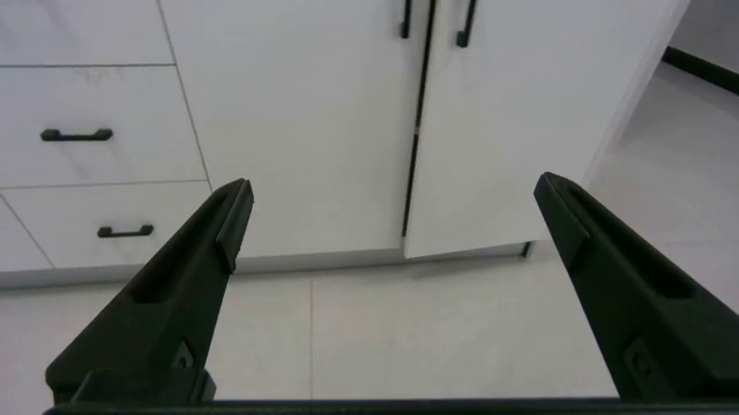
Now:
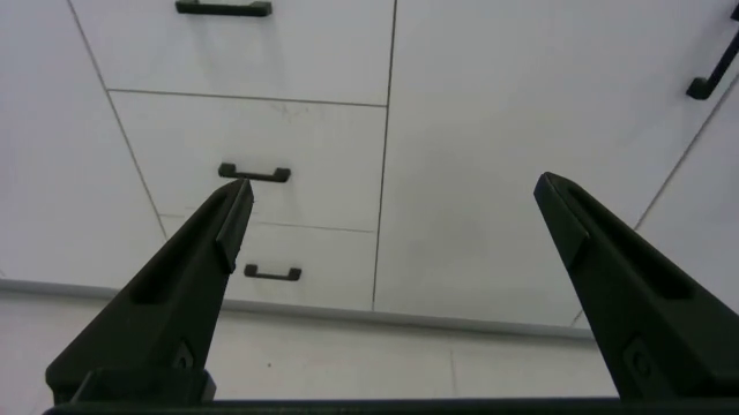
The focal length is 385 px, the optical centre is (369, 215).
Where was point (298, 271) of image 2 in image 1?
[150, 227]
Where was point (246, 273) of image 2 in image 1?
[100, 234]
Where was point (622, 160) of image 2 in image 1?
[377, 94]
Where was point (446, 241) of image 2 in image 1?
[267, 181]
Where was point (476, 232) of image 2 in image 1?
[288, 170]
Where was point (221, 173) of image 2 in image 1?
[44, 138]
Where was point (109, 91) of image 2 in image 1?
out of view
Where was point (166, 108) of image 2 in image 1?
out of view
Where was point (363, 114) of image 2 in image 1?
[156, 73]
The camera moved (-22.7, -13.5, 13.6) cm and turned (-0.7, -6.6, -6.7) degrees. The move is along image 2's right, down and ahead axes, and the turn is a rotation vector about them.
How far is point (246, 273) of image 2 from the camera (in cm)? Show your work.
Match in image 1: (100, 234)
Lens distortion: small
Corrected for the turn = (100, 234) rotated by (0.7, 6.6, 6.7) degrees = (161, 201)
Shift in x = 161 − 246 = -85 px
Pixels from centre = 161 − 369 = -208 px
Depth = (focal length × move right − pixels from centre × move ahead) ÷ shift = (385 × (-22.7) − (-208) × 13.6) ÷ (-85) = (-8739.5 − (-2828.8)) ÷ (-85) = -5910.7 ÷ (-85) = 69.5 cm
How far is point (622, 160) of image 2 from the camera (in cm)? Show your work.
Match in image 1: (377, 94)
Lens distortion: small
Corrected for the turn = (377, 94) rotated by (0.7, 6.6, 6.7) degrees = (436, 92)
Shift in x = 436 − 622 = -186 px
Pixels from centre = 436 − 369 = 67 px
Depth = (focal length × move right − pixels from centre × move ahead) ÷ shift = (385 × (-22.7) − 67 × 13.6) ÷ (-186) = (-8739.5 − 911.2) ÷ (-186) = -9650.7 ÷ (-186) = 51.9 cm
